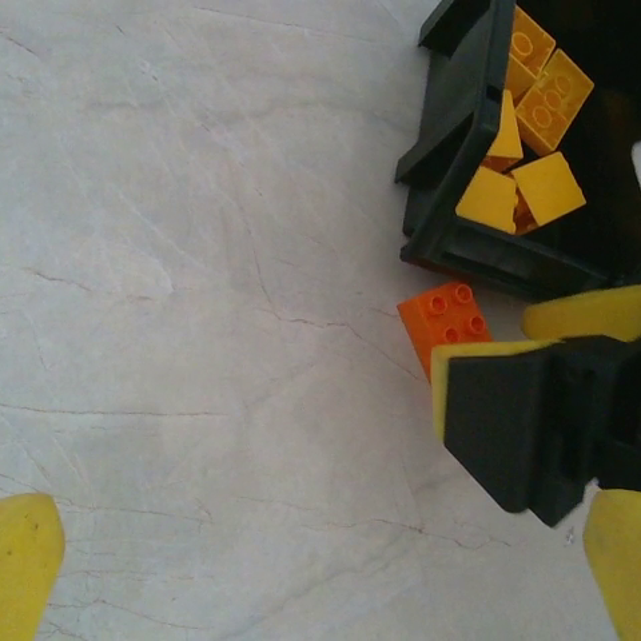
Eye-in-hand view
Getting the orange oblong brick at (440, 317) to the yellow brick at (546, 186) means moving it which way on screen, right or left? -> right
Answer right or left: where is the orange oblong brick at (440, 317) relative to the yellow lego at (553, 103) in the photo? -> left
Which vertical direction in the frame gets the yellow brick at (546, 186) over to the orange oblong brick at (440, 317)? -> down
